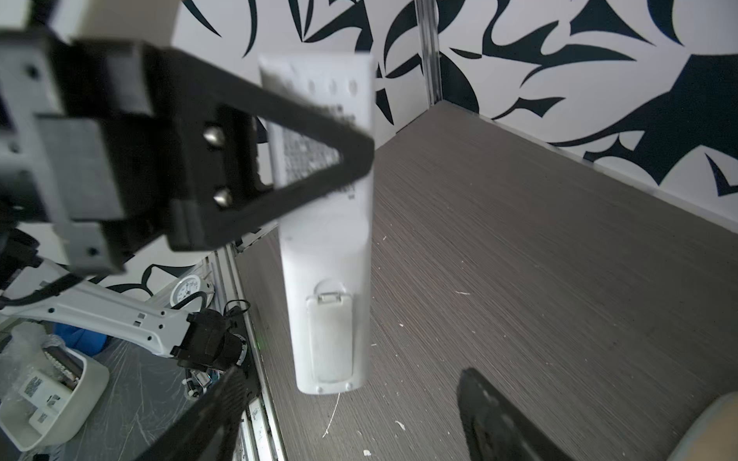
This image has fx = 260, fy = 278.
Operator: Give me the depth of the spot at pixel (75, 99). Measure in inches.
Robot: 2.7 inches
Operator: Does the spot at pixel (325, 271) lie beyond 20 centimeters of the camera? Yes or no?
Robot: no
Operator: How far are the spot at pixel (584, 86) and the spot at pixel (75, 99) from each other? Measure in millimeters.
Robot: 651 millimeters
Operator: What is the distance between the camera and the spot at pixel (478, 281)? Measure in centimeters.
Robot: 46.4 centimeters
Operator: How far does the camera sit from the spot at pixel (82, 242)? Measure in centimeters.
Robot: 7.4 centimeters
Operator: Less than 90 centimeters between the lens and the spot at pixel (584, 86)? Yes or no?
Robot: yes
